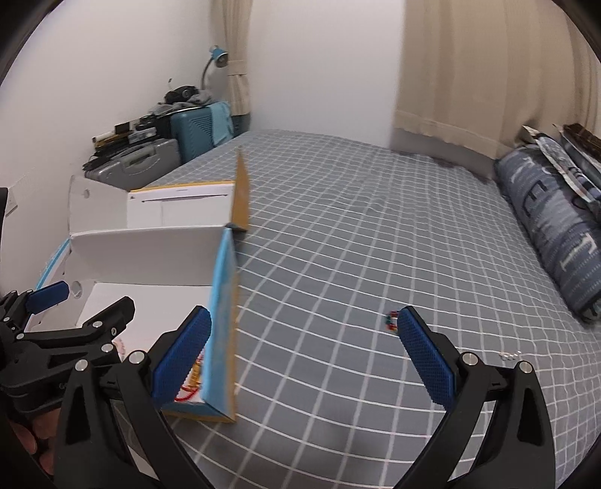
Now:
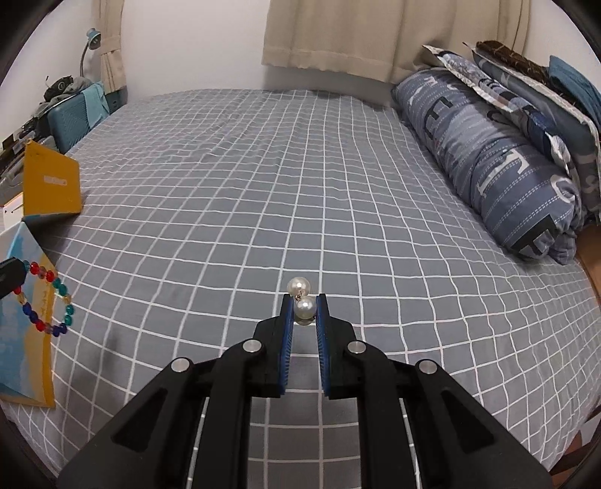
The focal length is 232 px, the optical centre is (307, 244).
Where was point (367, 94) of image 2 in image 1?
[475, 166]
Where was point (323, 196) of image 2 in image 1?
[466, 263]
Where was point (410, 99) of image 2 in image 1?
[512, 177]
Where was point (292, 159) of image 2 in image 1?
[436, 226]
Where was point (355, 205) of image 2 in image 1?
[487, 273]
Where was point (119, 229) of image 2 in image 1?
[313, 260]
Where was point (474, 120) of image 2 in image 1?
[563, 205]
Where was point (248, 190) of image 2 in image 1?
[416, 250]
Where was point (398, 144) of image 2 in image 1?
[502, 219]
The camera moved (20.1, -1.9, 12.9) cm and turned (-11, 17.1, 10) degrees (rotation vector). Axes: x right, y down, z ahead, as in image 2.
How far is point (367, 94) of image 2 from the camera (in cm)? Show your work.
Same point in image 1: (475, 166)
Lens distortion: too large to triangulate
Depth by eye: about 88.2 cm
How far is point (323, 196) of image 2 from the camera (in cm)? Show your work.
Same point in image 1: (466, 263)
Lens distortion: too large to triangulate
Depth by eye: about 43.2 cm
